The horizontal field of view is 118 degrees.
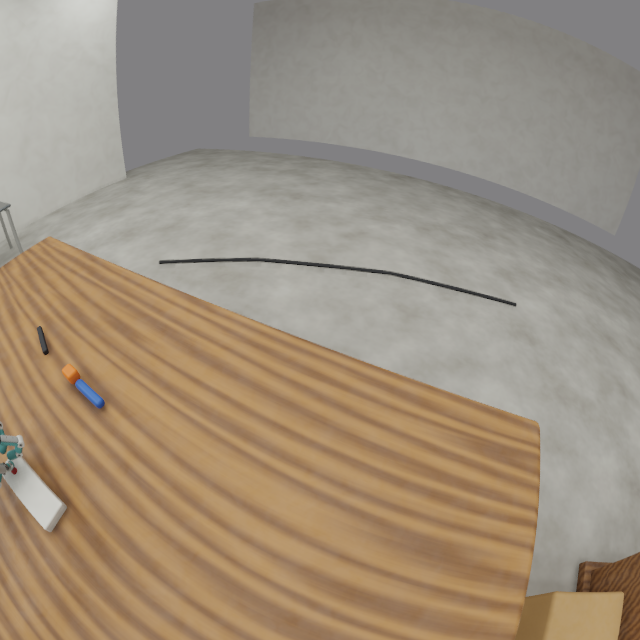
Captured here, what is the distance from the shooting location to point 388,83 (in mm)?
6562

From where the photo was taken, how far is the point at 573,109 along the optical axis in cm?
470.2

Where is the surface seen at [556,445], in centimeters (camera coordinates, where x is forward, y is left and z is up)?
(138.7, -142.3, -75.5)

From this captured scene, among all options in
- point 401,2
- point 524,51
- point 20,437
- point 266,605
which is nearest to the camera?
point 266,605

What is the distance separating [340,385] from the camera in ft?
2.133

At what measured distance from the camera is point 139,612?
0.860 ft

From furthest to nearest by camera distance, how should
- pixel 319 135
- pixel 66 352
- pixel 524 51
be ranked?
pixel 319 135
pixel 524 51
pixel 66 352

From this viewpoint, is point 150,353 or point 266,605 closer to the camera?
point 266,605

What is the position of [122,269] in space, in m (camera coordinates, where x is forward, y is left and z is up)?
(0.943, 0.701, 0.179)

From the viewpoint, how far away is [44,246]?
3.573 feet

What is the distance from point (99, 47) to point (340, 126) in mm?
6717

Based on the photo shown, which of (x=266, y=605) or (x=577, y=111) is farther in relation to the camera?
(x=577, y=111)

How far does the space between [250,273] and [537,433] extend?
2.312 m

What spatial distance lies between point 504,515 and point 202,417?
61.0cm

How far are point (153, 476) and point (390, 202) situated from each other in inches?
175.12

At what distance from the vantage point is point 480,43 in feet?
15.886

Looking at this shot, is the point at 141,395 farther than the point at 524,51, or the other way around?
the point at 524,51

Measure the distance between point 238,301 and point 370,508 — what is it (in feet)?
6.366

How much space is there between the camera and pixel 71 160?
379.9 centimetres

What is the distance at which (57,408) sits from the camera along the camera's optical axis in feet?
1.673

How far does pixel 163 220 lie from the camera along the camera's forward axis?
3328 mm

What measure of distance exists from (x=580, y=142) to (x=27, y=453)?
1002.1 centimetres

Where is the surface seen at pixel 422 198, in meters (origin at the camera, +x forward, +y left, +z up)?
(4.584, -1.656, 1.963)
